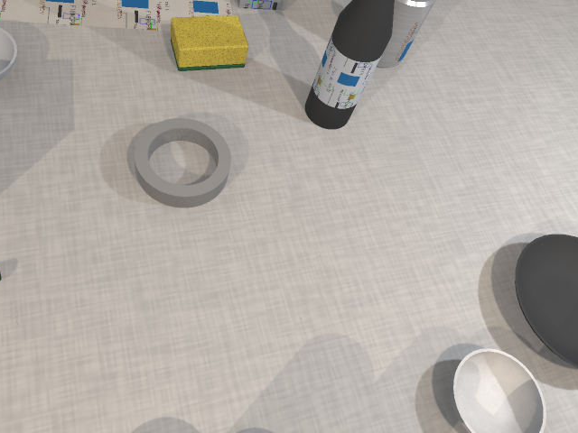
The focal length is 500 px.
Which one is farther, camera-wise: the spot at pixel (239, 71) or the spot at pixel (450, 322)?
The spot at pixel (239, 71).
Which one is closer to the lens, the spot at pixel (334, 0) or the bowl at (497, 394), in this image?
The bowl at (497, 394).
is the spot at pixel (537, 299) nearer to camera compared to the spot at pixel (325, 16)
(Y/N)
Y.
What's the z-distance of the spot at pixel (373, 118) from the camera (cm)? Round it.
About 66 cm.
